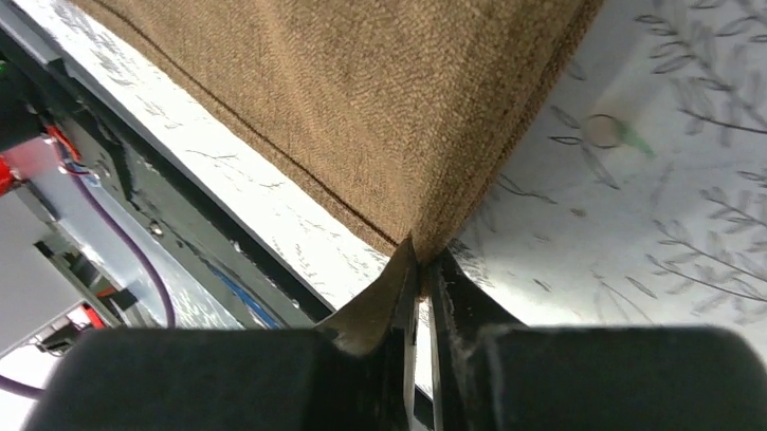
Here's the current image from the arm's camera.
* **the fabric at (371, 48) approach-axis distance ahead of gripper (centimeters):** 1.7
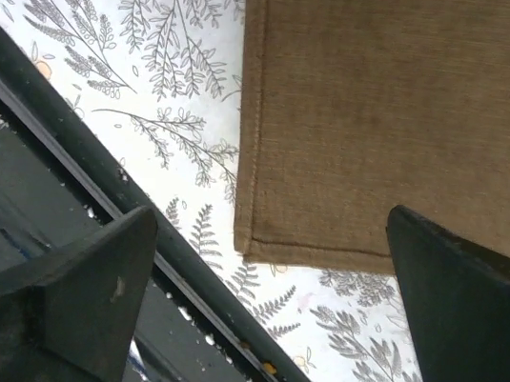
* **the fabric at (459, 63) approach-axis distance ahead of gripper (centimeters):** 7.3
